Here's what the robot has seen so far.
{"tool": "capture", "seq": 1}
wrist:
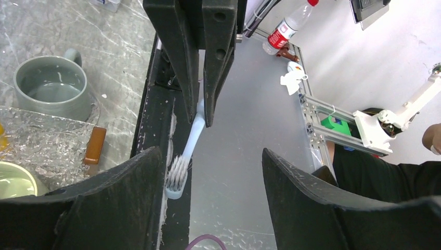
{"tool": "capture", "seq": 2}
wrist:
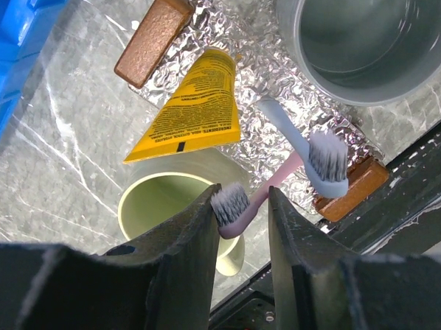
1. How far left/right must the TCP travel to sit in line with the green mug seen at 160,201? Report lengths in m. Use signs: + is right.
-0.084
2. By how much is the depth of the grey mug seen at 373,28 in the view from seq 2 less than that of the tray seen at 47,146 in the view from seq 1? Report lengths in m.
0.129
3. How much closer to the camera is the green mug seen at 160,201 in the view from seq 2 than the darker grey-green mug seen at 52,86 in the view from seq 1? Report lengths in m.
0.114
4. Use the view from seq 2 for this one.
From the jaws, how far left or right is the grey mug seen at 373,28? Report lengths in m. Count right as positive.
0.092
